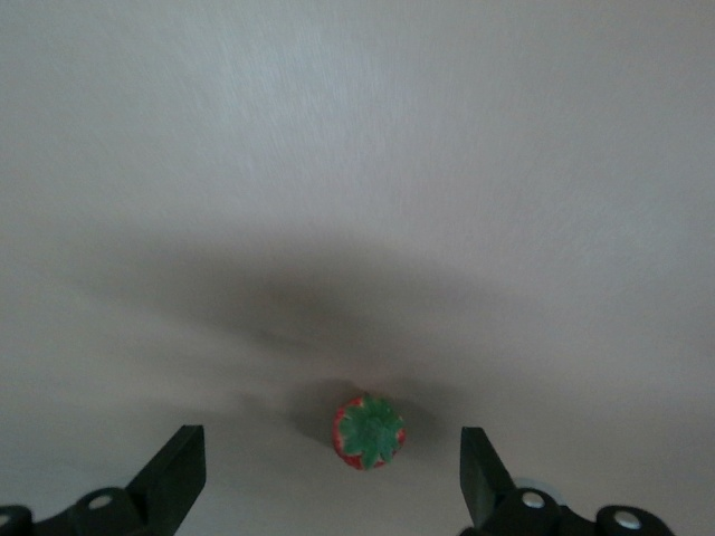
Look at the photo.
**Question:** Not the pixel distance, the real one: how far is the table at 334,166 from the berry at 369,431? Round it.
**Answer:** ~0.11 m

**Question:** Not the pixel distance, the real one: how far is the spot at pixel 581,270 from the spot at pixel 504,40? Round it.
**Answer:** ~0.11 m

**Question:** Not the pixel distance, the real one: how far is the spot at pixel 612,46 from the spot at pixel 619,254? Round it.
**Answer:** ~0.09 m

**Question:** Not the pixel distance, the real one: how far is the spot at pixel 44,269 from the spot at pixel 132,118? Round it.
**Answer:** ~0.07 m

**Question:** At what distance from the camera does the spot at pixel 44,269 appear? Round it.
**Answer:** ~0.18 m

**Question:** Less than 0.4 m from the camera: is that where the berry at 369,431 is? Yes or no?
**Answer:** Yes

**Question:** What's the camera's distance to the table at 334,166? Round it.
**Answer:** ~0.18 m

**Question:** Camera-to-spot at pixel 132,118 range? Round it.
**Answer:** ~0.17 m

